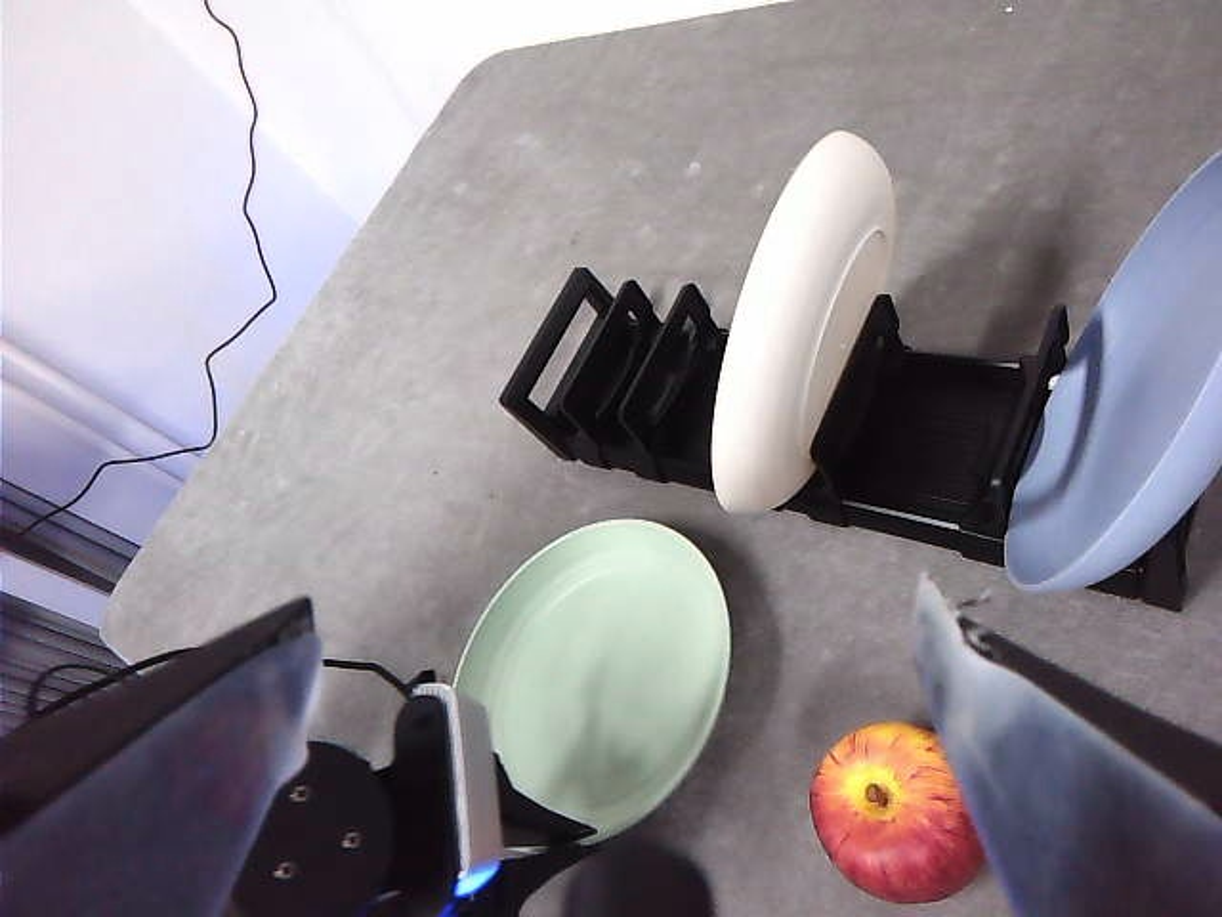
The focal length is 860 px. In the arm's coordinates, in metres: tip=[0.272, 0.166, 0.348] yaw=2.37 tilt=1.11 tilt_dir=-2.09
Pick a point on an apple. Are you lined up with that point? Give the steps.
Apple: at (896, 833)
Where the gripper would land if lowered vertically: below the image
Gap right in the image ≈ -0.009 m
Gap up in the image ≈ 0.037 m
Image right, in the arm's axes = (cos(yaw), sin(yaw)) = (cos(2.37), sin(2.37)) = (-0.717, 0.697)
Image up, in the arm's axes = (-sin(yaw), cos(yaw)) = (-0.697, -0.717)
Move = gap right × image right + gap up × image up = -0.009 × (-0.717, 0.697) + 0.037 × (-0.697, -0.717) = (-0.019, -0.033) m
Target = tip + move = (0.272, 0.166) + (-0.019, -0.033) = (0.253, 0.133) m
Length of the move = √((-0.019)² + (-0.033)²) = 0.038 m
Lined up (within 0.02 m)? 0.038 ≥ 0.02, so no
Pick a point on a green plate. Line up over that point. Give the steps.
Green plate: at (596, 669)
Where the gripper would land if lowered vertically: below the image
Gap right in the image ≈ -0.181 m
Gap up in the image ≈ 0.167 m
Image right, in the arm's axes = (cos(yaw), sin(yaw)) = (cos(2.37), sin(2.37)) = (-0.717, 0.697)
Image up, in the arm's axes = (-sin(yaw), cos(yaw)) = (-0.697, -0.717)
Move = gap right × image right + gap up × image up = -0.181 × (-0.717, 0.697) + 0.167 × (-0.697, -0.717) = (0.013, -0.246) m
Target = tip + move = (0.272, 0.166) + (0.013, -0.246) = (0.285, -0.080) m
Length of the move = √(0.013² + (-0.246)²) = 0.246 m
Already lined up (within 0.02 m)? 0.246 ≥ 0.02, so no
